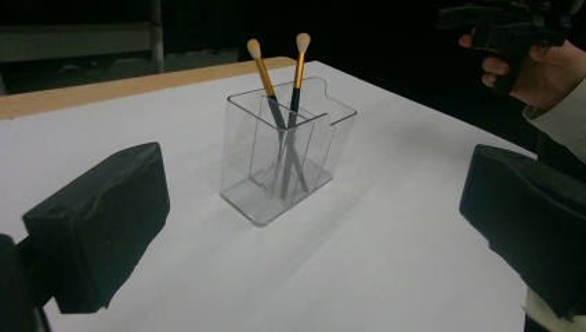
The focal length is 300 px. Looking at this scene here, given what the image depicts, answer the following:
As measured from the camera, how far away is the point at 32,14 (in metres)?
1.534

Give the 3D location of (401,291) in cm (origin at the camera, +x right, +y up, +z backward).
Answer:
(8.9, -10.2, -24.4)

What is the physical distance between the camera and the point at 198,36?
2.610m

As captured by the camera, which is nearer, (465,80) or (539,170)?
(539,170)

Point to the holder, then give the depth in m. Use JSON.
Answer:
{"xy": [288, 158], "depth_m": 0.240}

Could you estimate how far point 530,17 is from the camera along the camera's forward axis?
33.8 cm

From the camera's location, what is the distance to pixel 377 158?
41.9cm

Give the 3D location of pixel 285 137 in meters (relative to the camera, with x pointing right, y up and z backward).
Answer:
(-0.006, 0.021, -0.219)

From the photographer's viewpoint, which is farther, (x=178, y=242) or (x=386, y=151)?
(x=386, y=151)

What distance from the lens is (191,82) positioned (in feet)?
1.764

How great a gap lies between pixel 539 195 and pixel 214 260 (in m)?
0.216

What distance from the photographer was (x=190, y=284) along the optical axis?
213 mm

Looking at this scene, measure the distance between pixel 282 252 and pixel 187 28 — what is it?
2702 millimetres

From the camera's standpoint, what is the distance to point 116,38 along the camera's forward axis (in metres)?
1.661

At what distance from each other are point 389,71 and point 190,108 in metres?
0.832

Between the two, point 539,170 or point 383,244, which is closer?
point 539,170

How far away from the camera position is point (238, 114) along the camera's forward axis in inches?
9.22

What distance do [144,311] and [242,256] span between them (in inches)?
3.04
